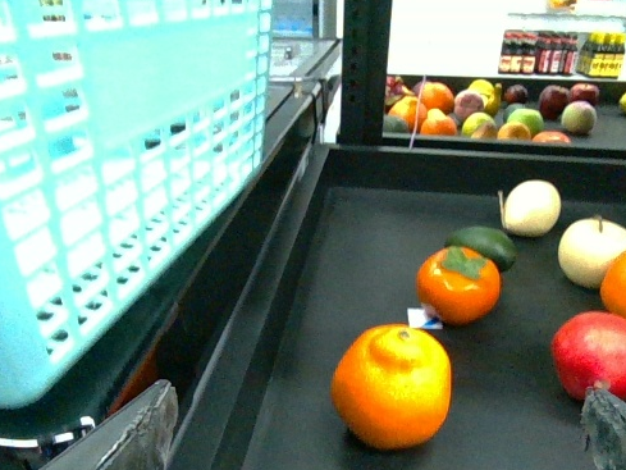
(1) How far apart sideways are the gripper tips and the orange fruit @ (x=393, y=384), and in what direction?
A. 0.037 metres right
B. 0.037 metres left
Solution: A
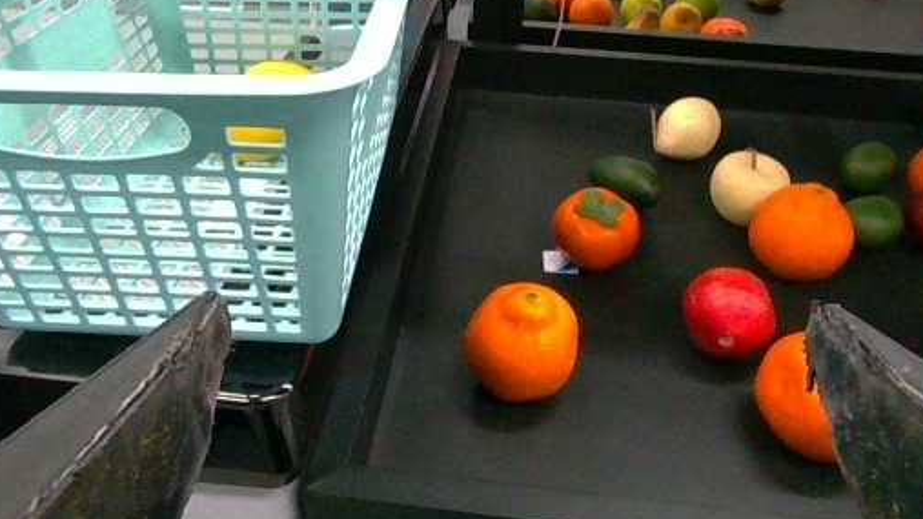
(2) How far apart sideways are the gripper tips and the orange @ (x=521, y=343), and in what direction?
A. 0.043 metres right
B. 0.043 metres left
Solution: A
